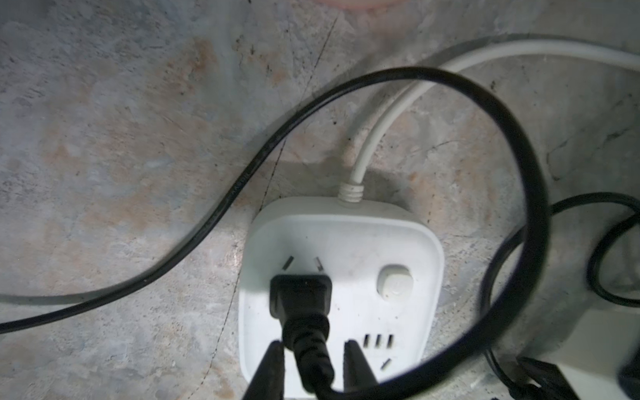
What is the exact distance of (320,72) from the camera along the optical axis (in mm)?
122

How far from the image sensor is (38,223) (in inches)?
4.83

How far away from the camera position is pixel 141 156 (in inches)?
4.77

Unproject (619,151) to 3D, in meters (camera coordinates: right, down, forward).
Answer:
(0.173, -0.026, 0.156)

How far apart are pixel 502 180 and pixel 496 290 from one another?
0.229 feet

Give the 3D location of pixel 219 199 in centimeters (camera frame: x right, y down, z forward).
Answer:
(-5.2, 0.0, 13.2)

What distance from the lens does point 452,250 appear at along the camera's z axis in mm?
159

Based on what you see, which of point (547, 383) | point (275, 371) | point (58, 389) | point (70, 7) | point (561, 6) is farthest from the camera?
point (547, 383)

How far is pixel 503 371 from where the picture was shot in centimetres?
19.4

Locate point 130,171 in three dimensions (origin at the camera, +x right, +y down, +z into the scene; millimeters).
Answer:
(-91, -13, 122)

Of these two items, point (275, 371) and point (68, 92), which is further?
point (68, 92)

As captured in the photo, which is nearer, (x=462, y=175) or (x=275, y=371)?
(x=275, y=371)

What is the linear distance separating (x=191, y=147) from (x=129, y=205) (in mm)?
42

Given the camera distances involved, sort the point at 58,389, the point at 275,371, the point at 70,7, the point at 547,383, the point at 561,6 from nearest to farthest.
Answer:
the point at 275,371
the point at 70,7
the point at 561,6
the point at 58,389
the point at 547,383

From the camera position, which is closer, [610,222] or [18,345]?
[18,345]

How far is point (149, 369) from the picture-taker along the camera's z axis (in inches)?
6.06

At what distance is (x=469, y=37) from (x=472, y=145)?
0.161 ft

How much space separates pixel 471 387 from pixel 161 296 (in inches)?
8.72

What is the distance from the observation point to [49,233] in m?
0.125

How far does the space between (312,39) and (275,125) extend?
39 mm

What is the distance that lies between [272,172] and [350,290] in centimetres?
6.6

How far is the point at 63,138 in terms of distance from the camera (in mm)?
114

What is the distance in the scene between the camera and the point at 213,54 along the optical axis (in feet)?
0.374
